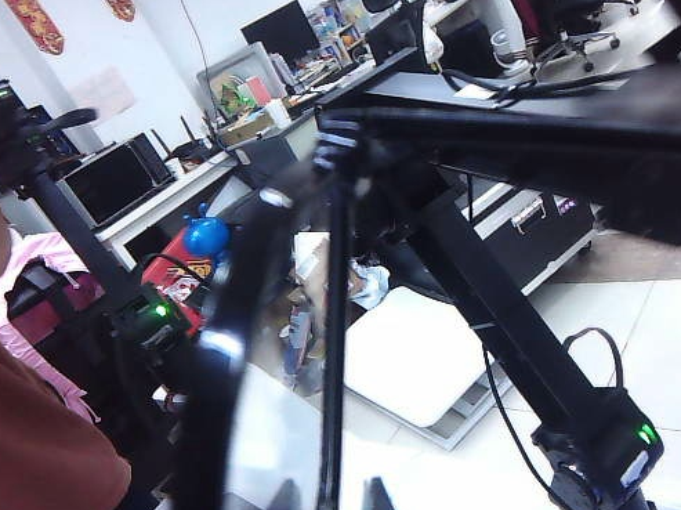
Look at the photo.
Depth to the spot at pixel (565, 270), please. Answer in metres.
2.248 m
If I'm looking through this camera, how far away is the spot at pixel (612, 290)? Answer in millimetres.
2003 mm
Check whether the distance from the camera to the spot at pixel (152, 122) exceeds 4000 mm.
no
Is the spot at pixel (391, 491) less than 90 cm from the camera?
yes
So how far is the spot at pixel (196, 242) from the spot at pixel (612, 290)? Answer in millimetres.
1656 mm
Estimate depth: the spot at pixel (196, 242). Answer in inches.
106.4 in
